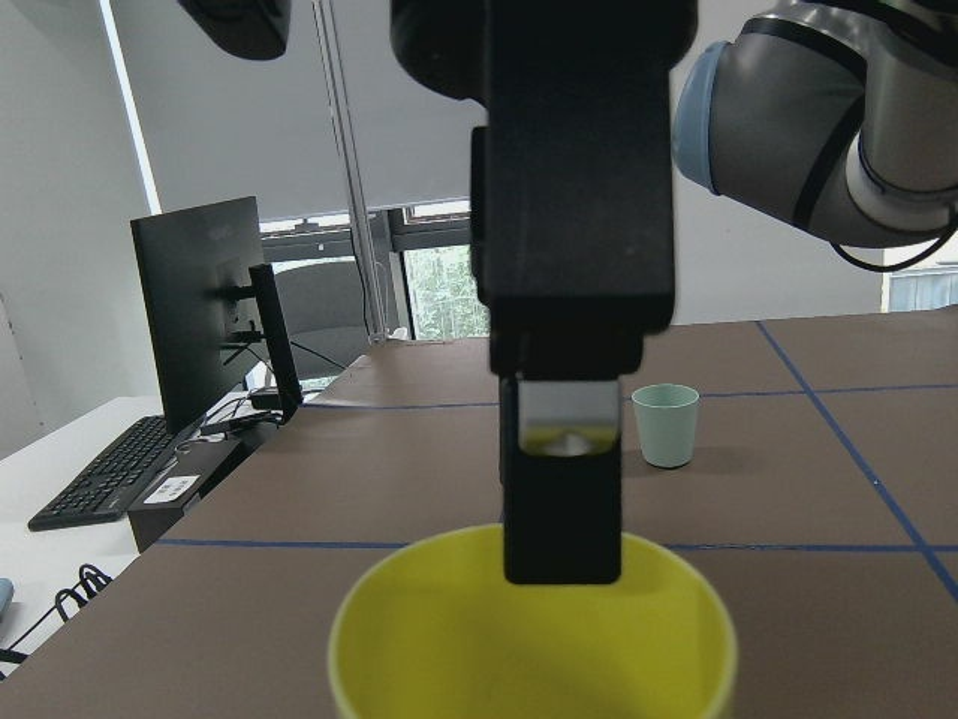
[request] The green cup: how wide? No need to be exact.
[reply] 7 centimetres or so.
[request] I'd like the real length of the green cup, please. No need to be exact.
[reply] Approximately 11 centimetres.
